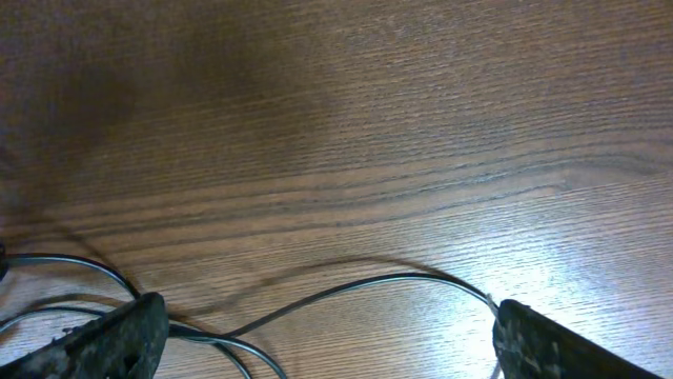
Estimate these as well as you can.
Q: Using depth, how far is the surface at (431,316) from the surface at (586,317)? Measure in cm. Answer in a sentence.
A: The vector from the surface at (431,316) to the surface at (586,317) has a length of 8.6 cm.
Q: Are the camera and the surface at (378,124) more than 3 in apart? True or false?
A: True.
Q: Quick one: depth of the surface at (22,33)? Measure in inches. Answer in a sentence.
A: In camera coordinates, the surface at (22,33) has a depth of 6.3 in.
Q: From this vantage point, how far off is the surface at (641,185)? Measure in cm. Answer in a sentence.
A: Along the camera's viewing axis, the surface at (641,185) is 17.3 cm out.
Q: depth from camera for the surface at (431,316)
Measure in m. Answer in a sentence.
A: From where the picture was taken, the surface at (431,316) is about 0.185 m away.
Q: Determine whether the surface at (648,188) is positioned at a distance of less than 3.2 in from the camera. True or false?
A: False.
